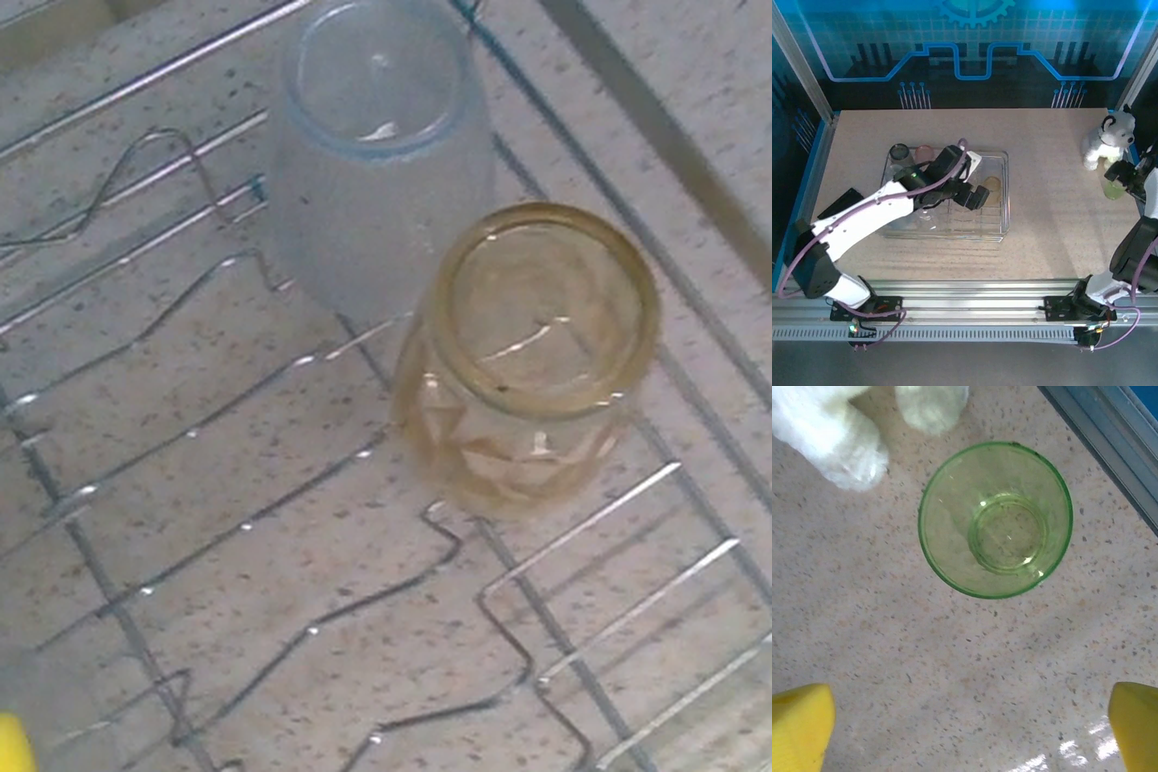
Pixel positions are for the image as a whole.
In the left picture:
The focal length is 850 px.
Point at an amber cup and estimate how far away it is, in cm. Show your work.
Pixel: (527, 348)
Endpoints: (421, 302), (633, 416)
Size in the image = √((633 - 421)² + (416 - 302)²) = 241 px
Physical size ≈ 5.8 cm
Distance = focal length · physical size / size in the image = 850 · 5.8 / 241 = 20.5 cm
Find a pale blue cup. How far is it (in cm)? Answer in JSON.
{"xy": [375, 152], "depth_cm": 20.5}
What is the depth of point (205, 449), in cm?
29.7
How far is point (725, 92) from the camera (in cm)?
33.0
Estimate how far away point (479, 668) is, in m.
0.281
